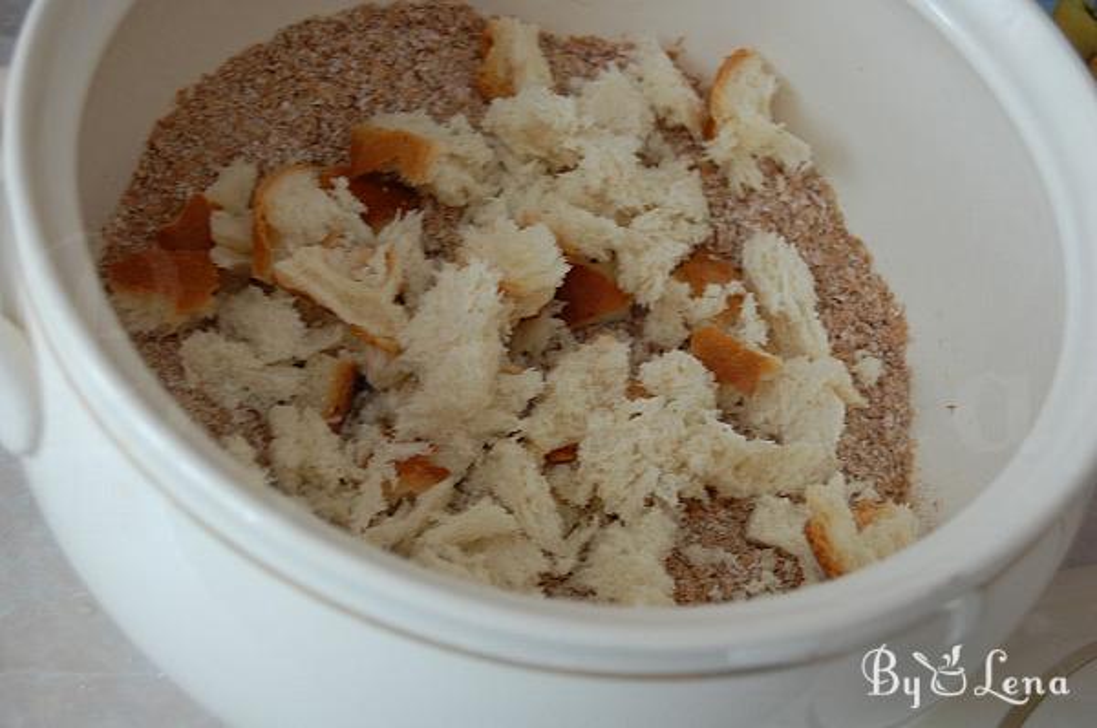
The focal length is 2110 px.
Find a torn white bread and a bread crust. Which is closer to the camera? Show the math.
Torn white bread: at (428, 156), depth ≈ 59.5 cm
Bread crust: at (167, 280), depth ≈ 53.8 cm
Comparison: 53.8 < 59.5
Closer to the camera: bread crust
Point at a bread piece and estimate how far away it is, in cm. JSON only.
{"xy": [454, 352], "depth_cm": 56.3}
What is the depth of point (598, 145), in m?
0.617
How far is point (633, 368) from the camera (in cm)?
59.4
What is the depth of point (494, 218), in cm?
60.5
